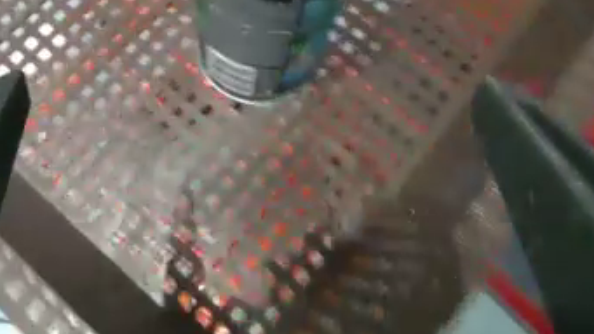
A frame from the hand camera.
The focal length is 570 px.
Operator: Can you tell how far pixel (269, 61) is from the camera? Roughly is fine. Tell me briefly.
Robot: Somewhere near 9 inches.
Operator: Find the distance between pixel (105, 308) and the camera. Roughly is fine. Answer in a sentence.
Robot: The camera is 9 inches from pixel (105, 308).
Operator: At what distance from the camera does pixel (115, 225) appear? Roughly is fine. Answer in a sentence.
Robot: It's about 10 inches away.
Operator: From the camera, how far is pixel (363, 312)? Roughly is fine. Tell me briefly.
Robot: Approximately 10 inches.
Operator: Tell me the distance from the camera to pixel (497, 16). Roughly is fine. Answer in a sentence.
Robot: I'd say 12 inches.
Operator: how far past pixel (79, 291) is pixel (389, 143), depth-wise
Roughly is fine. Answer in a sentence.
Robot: Pixel (389, 143) is farther by 2 inches.
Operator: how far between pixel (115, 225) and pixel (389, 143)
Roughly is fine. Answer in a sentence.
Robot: It comes to 5 inches.
